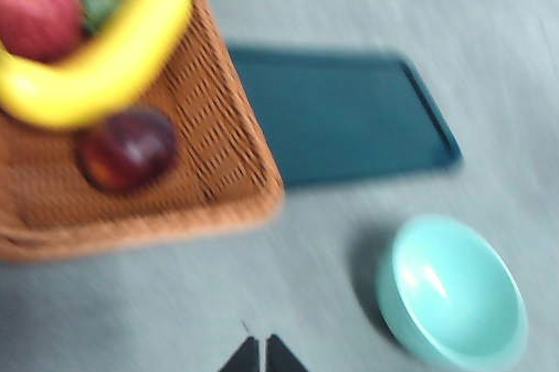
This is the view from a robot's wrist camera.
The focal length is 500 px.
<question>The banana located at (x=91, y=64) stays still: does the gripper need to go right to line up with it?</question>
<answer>No</answer>
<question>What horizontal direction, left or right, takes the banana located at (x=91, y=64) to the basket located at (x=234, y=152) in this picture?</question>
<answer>Right</answer>
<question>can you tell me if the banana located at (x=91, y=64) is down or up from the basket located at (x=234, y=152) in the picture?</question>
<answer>Up</answer>
